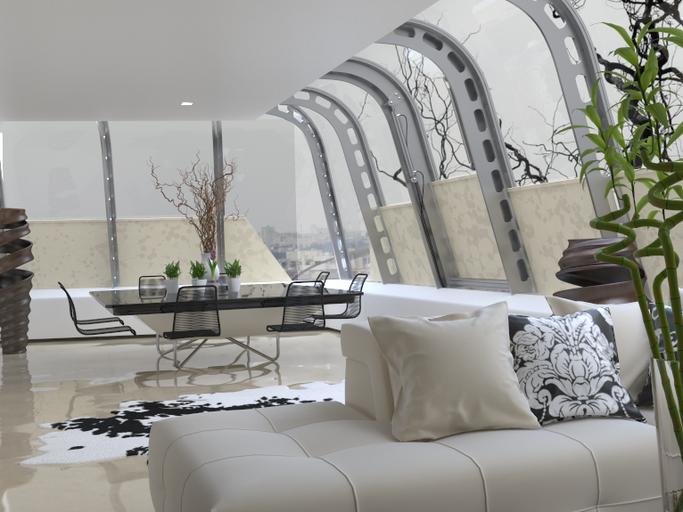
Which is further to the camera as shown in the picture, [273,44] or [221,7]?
[273,44]

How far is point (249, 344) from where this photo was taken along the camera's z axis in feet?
32.5

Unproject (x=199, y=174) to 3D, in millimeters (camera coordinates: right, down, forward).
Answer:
(-2070, -1199, 11600)

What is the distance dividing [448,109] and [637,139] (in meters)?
6.48

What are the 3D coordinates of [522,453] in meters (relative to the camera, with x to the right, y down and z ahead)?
(0.63, 0.69, 2.77)

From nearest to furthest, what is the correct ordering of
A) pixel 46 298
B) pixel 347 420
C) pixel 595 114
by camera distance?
pixel 595 114, pixel 347 420, pixel 46 298

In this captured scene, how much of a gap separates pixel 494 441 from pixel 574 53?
408cm

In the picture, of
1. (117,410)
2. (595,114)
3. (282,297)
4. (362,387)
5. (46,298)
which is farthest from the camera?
(46,298)

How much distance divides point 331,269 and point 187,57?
19.1ft

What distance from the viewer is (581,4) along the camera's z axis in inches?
224

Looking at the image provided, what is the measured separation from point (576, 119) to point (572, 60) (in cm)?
55

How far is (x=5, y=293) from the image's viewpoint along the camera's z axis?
32.8ft

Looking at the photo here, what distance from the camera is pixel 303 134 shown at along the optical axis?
11.3 m

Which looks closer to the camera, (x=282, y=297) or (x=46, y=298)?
(x=282, y=297)

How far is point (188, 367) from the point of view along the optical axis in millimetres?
8426

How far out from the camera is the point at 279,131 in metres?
11.5

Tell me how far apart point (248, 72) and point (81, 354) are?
4357 millimetres

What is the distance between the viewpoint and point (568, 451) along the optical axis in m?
2.81

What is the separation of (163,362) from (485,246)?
3738 millimetres

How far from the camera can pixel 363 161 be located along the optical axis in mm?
10460

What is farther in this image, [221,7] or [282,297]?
[282,297]

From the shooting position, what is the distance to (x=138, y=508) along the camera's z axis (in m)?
3.81

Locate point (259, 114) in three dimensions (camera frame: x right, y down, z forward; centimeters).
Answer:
(-101, -176, 982)
